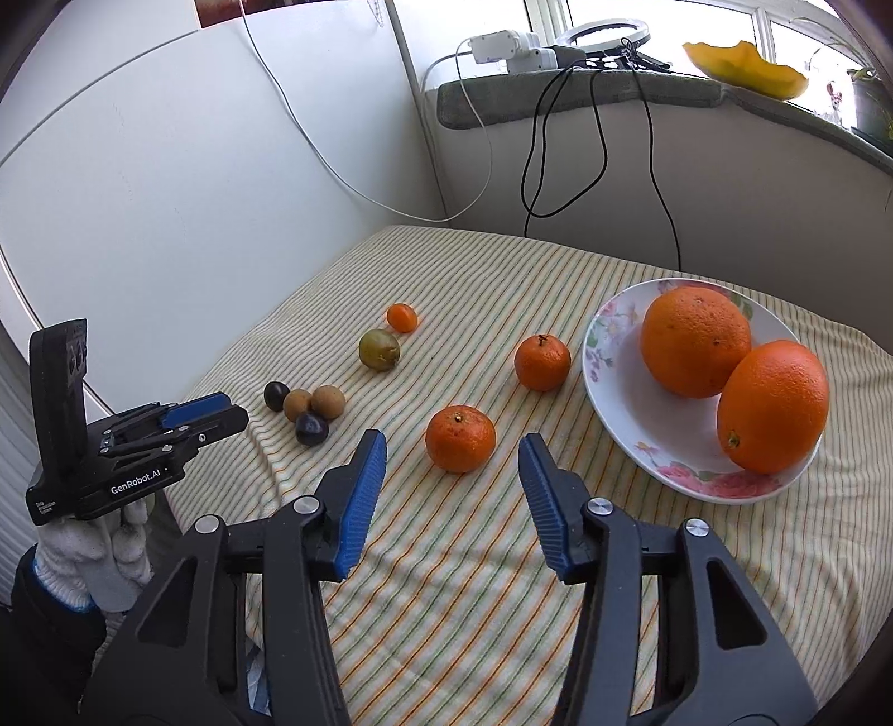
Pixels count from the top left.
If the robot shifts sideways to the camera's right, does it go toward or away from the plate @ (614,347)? toward
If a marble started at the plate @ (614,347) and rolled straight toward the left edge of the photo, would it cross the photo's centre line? yes
